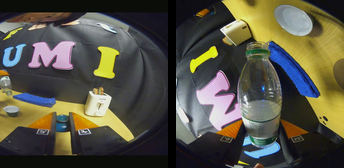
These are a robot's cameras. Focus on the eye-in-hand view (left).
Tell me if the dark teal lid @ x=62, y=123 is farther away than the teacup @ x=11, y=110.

no

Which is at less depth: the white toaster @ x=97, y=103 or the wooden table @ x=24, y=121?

the wooden table

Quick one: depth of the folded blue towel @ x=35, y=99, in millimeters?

428 millimeters

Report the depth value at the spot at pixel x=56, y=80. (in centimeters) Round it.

51 centimeters

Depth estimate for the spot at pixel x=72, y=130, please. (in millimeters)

70 millimeters

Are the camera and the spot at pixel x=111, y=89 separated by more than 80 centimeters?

no

